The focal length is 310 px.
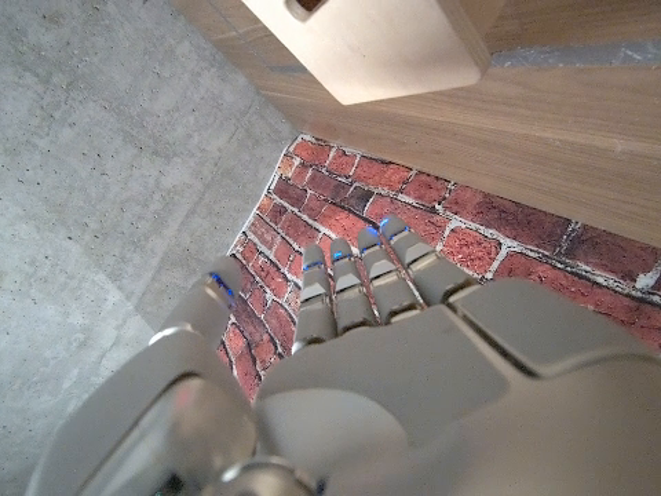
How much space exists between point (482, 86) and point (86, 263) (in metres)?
0.987

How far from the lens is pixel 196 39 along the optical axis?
2.607ft

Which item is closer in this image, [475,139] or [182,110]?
[475,139]

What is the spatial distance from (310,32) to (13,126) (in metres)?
0.836

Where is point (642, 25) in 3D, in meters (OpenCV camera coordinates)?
(0.191, -0.125, 0.204)

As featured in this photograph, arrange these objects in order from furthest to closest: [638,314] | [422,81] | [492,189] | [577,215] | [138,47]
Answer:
[138,47] → [492,189] → [577,215] → [638,314] → [422,81]

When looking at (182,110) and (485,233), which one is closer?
(485,233)

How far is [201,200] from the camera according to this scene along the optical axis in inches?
36.28

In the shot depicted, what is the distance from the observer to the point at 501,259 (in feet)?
1.593

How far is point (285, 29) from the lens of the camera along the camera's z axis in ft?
0.746

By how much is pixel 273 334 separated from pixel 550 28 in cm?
69.1

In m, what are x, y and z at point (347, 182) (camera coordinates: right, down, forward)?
(0.040, -0.150, 0.777)

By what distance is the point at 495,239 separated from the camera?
19.82 inches

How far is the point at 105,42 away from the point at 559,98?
0.898 m

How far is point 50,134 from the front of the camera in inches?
27.18

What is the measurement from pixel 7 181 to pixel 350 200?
80.4 centimetres

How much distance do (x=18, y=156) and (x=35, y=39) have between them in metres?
0.237

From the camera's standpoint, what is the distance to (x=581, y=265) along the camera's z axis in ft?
1.380

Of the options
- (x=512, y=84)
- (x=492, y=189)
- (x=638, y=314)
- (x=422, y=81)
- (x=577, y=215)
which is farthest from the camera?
(x=492, y=189)

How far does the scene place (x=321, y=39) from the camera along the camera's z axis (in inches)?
8.24

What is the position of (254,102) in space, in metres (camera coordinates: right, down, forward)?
(-0.234, -0.401, 0.920)

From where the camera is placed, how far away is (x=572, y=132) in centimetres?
31.2
